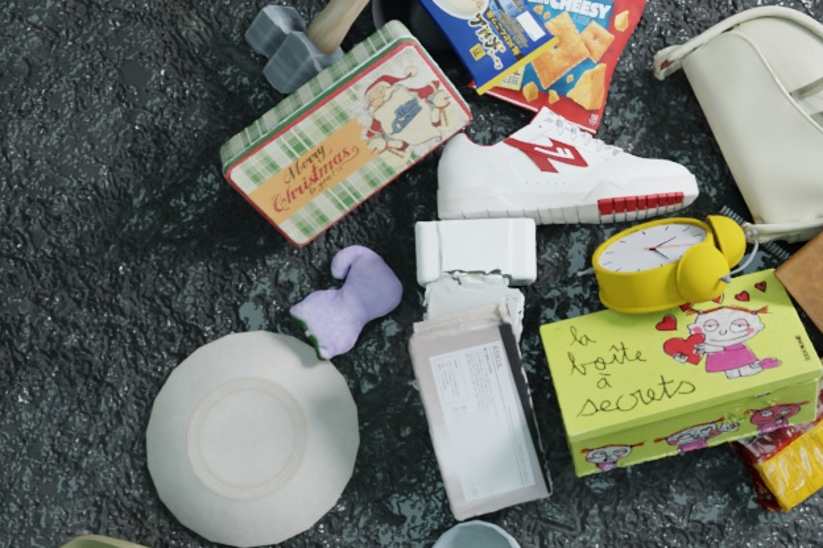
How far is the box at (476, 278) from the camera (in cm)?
107.1
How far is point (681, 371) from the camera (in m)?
1.009
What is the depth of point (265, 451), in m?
1.061
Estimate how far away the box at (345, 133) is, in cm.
107.7
